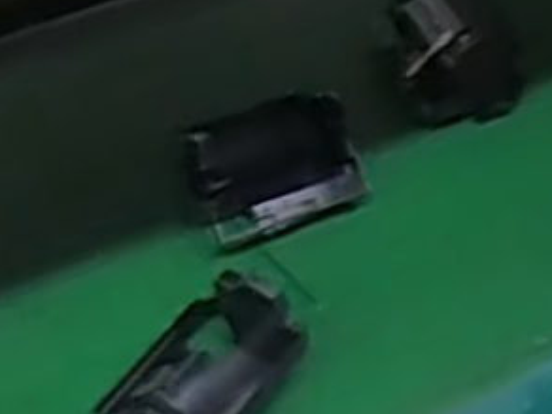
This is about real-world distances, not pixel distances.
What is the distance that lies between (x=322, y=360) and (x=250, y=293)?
0.041 m

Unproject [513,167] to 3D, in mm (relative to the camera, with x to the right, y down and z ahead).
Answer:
(105, -18, 599)

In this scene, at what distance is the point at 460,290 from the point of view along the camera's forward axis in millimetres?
541

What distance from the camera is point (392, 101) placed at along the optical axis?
618 mm

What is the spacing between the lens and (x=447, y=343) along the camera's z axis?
20.43 inches

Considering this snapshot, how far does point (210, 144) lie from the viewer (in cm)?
55.0

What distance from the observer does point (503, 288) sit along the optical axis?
1.793 feet

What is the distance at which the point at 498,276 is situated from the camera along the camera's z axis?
21.67 inches

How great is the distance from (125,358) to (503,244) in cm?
16.9

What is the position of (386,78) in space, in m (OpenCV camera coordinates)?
(0.051, -0.059, 0.622)

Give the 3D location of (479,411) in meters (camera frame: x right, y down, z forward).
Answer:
(0.074, 0.074, 0.486)

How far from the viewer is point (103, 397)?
1.607 feet

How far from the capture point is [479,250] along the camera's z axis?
0.558 meters

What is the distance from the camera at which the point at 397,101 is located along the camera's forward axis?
61.8cm

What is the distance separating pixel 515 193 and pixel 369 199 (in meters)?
0.065
